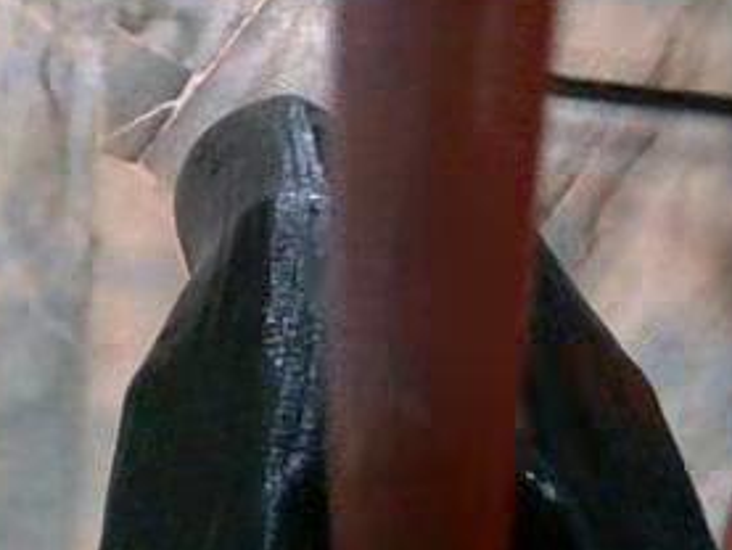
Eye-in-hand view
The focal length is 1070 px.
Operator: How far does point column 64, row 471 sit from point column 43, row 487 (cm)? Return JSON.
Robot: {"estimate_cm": 2.0}
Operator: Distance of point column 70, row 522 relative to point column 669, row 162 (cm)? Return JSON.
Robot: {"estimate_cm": 52.1}
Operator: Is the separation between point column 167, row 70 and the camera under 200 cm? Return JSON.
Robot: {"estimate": true}
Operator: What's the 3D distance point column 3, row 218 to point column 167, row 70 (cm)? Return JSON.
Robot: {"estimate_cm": 18.7}
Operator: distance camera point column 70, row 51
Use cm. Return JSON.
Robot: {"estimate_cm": 91.1}
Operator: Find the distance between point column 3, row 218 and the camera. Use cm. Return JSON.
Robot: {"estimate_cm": 87.9}
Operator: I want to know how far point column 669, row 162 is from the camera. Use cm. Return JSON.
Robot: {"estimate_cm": 81.9}
